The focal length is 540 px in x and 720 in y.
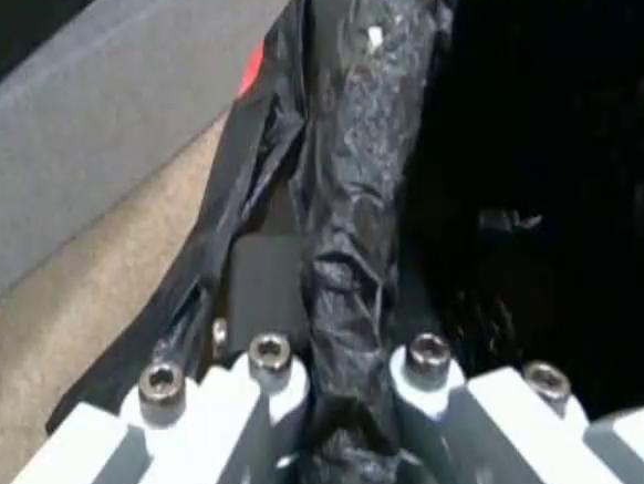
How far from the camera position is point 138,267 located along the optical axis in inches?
22.82

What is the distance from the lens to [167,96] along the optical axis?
605 millimetres

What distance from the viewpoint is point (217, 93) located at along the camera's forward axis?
687mm

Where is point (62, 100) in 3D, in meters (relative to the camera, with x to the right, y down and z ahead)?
(-0.244, -0.100, 0.482)

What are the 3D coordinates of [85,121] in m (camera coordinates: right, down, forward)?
(-0.236, -0.091, 0.516)

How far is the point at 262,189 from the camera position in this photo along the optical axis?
0.445 ft

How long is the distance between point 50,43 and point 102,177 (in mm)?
135

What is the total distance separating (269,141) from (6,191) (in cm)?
42.7

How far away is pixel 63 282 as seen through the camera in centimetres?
55.1

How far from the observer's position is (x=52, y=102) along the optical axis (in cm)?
47.2

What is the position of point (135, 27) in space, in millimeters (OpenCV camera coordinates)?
(-187, -162, 522)

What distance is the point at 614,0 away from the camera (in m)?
0.203

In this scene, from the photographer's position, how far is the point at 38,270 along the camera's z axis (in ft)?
1.801

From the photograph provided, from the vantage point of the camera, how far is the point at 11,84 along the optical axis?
43.2cm

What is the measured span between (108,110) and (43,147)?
0.078 m

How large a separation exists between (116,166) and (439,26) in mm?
528
